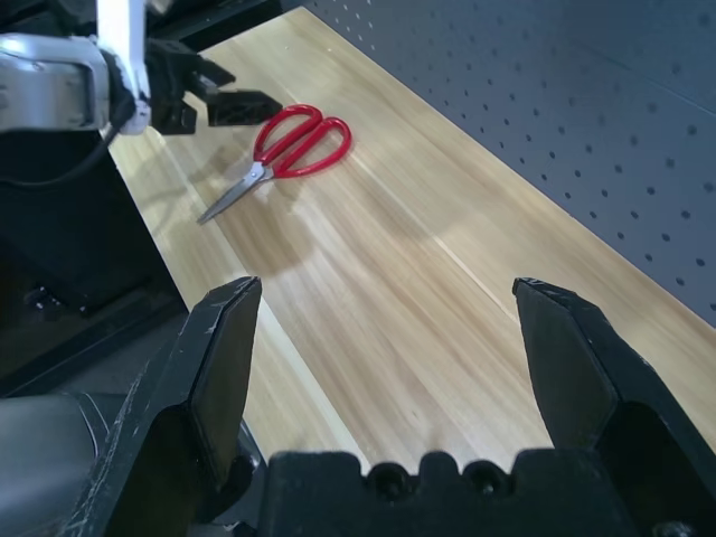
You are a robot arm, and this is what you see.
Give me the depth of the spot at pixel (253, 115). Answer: It's 37.0 centimetres away.
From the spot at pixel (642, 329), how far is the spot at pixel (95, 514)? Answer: Somewhere around 32.8 centimetres.
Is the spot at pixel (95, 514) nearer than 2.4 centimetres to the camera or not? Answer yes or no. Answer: No
